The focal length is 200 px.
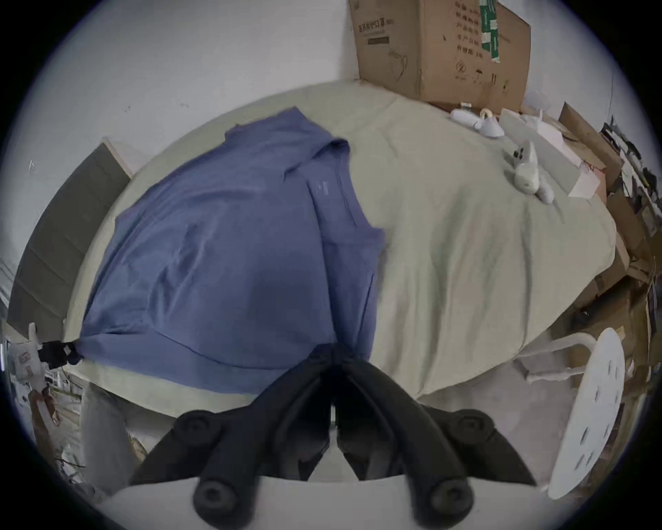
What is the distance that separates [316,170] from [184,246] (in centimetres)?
21.1

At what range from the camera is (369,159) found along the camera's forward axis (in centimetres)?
24.8

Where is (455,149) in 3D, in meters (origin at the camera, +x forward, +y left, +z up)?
(0.247, -0.208, 0.193)

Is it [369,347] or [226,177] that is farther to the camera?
[226,177]

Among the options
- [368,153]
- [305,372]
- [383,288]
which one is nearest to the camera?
[305,372]

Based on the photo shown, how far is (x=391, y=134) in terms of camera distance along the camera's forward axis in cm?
28.4

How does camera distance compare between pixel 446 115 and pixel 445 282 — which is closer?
pixel 445 282

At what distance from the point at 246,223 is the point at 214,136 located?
1.695 feet

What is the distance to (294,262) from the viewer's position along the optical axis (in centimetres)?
18.0

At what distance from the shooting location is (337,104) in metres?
0.415

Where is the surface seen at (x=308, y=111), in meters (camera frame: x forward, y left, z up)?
(0.406, 0.059, 0.398)

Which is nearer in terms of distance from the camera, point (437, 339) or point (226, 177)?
point (437, 339)

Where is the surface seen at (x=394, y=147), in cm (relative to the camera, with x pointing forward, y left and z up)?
(26.0, -9.9, 18.4)

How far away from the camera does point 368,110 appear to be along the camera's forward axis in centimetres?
36.2

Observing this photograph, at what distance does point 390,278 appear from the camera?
15.9 centimetres

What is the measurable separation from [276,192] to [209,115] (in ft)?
3.315

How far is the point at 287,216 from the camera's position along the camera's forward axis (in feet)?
0.684

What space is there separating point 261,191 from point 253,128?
9.74 inches

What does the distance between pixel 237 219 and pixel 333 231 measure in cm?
12.4

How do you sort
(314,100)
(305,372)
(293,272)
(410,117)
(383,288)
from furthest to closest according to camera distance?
(314,100) > (410,117) > (293,272) > (383,288) > (305,372)

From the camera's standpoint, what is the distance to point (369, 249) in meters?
0.174

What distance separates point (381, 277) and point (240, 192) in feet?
0.725

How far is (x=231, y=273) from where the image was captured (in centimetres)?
18.8
